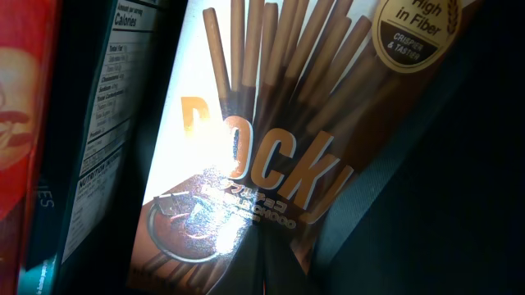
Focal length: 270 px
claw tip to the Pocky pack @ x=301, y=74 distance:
2.3 in.
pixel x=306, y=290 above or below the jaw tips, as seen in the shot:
Below.
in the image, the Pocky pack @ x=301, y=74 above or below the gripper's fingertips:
Above.
